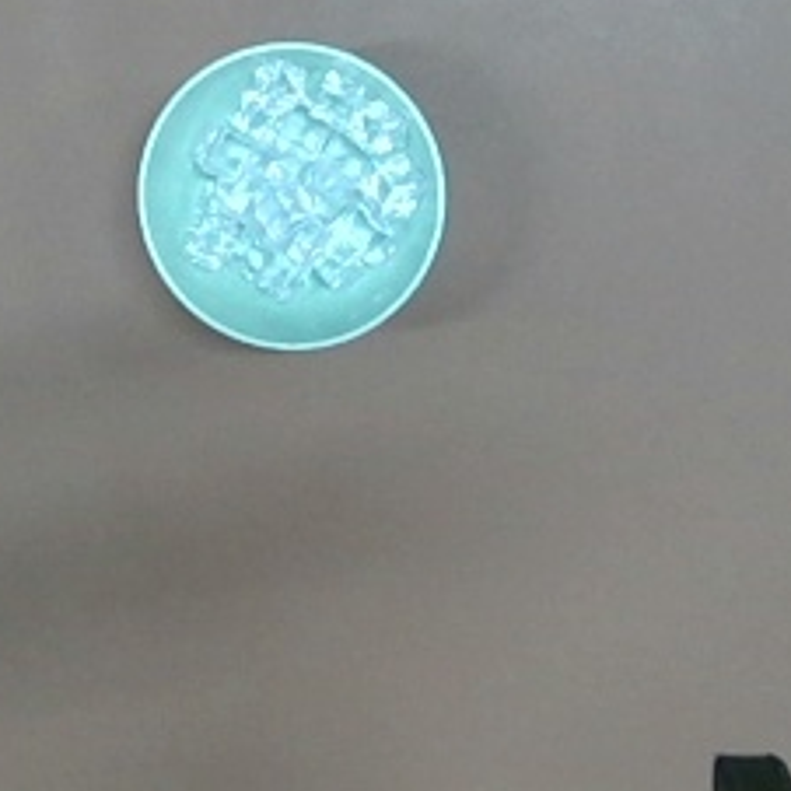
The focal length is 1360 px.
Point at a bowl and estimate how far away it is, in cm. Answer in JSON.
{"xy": [155, 201], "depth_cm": 60.0}
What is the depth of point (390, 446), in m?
0.658
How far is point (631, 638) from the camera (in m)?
0.670
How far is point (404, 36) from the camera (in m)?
0.628
